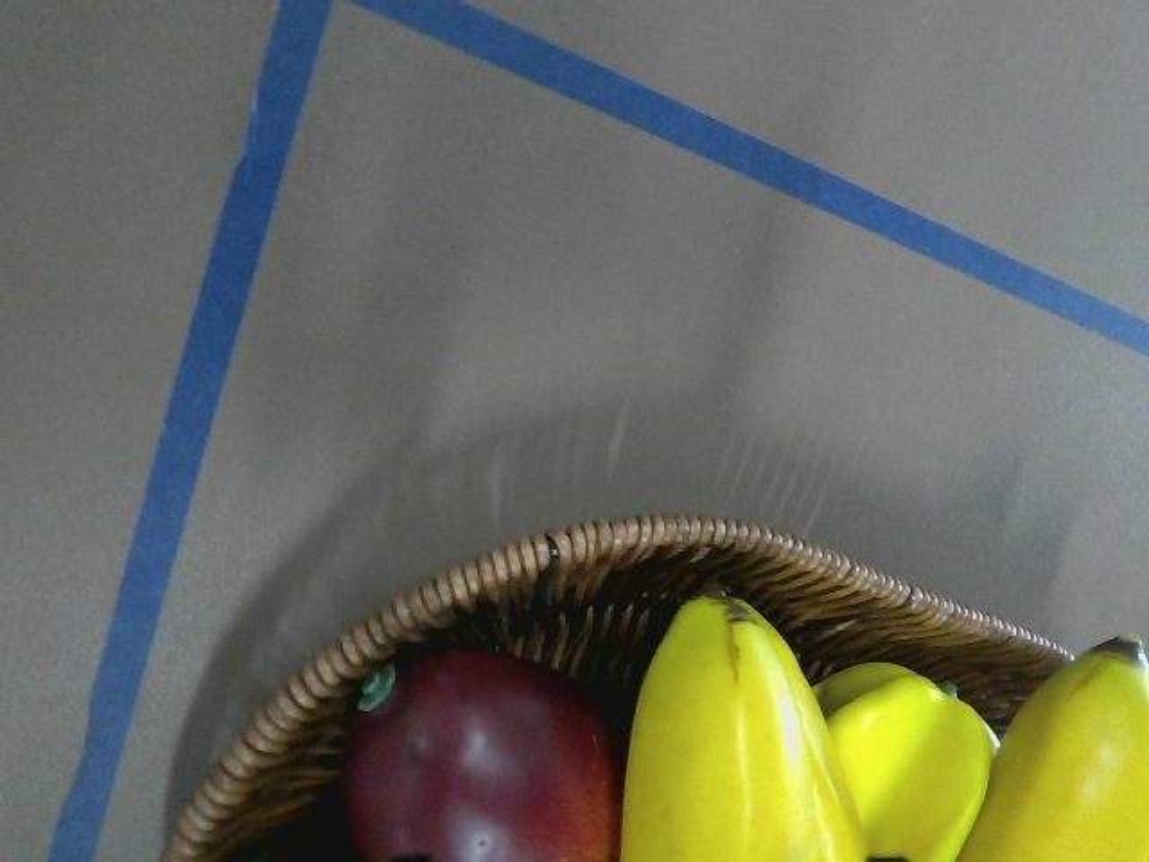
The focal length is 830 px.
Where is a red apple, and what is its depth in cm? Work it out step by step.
Location: (485, 762)
Edge pixels: (349, 755), (616, 755)
Size in the image = 616 - 349 = 267 px
Physical size ≈ 6.0 cm
Distance from the camera = focal length × physical size / size in the image = 830 × 6.0 / 267 = 18.7 cm
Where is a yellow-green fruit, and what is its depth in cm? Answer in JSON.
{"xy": [916, 746], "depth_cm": 22.3}
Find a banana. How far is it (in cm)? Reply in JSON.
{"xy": [731, 762], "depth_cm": 17.0}
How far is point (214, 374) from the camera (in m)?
0.194
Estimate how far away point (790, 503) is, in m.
0.258
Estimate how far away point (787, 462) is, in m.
0.254
